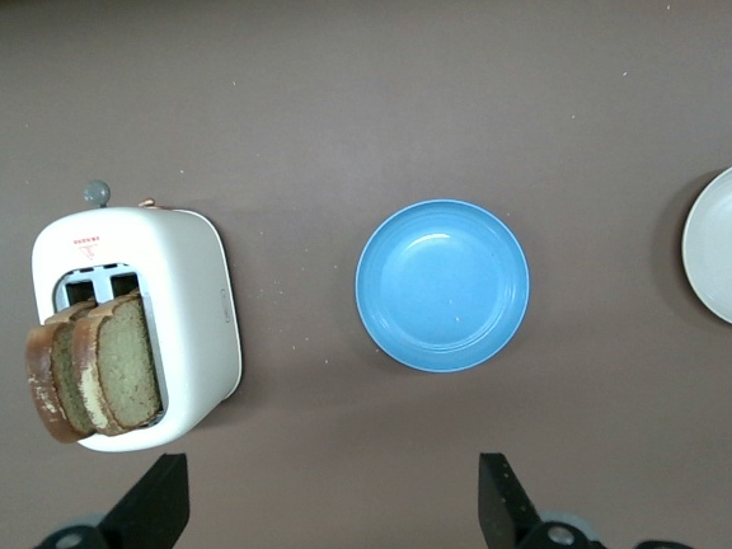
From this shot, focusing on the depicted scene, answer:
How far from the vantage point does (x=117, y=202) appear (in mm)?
593

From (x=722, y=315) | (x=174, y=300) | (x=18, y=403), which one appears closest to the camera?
(x=174, y=300)

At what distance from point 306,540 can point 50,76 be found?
0.65 m

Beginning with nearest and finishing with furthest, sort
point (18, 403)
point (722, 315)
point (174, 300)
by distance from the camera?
point (174, 300) → point (722, 315) → point (18, 403)

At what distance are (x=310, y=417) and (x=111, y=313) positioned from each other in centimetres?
28.5

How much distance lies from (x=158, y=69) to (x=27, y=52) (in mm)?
159

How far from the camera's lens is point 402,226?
0.57m

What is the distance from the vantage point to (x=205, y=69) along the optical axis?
0.58m

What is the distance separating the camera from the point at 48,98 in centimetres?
58.6

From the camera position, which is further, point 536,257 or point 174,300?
point 536,257

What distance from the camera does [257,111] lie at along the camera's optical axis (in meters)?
0.58

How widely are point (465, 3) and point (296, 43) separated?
0.20m

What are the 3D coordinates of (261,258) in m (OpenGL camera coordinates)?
(-0.126, 0.019, -0.593)

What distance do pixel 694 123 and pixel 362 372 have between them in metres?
0.49

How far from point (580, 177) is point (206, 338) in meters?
0.46

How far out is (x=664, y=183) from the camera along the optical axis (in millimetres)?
574

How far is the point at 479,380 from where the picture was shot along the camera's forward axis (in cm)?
59.6

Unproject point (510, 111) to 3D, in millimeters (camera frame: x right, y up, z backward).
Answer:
(168, 191, -574)

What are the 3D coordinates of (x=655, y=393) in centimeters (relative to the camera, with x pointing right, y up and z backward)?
(35.0, -14.4, -59.0)

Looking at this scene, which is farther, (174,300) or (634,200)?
(634,200)

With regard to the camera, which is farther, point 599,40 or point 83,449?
point 83,449

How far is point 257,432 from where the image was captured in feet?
2.00

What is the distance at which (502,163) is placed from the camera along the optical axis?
1.897 feet
